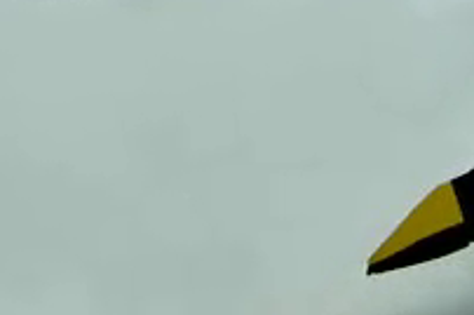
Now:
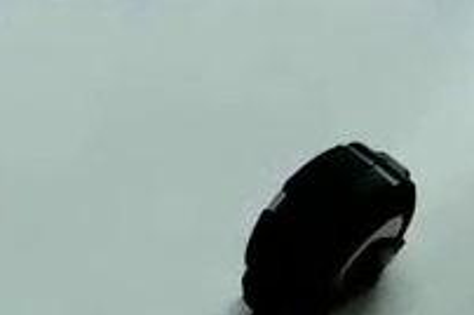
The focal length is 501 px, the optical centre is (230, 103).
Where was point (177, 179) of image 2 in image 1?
[82, 279]
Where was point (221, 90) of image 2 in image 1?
[189, 144]
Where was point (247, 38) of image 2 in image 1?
[247, 70]
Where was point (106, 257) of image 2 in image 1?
out of view
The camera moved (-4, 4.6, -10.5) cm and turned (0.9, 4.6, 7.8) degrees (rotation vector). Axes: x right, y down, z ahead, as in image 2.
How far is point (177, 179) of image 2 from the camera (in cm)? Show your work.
In image 1: (82, 279)
Lens distortion: too large to triangulate
Depth by eye ≈ 31.3 cm
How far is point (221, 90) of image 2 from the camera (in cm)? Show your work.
In image 1: (189, 144)
Lens distortion: small
Corrected for the turn = (189, 144) rotated by (-0.9, -4.6, -7.8) degrees = (155, 160)
Disparity in y = 160 - 90 = 70 px
Pixels from centre = 160 - 103 = 57 px
Depth = (focal length · move down - pixels from centre · move ahead) / disparity = (501 · 4.6 - 57 · (-10.5)) / 70 = (2304.6 - (-598.5)) / 70 = 2903.1 / 70 = 41.5 cm
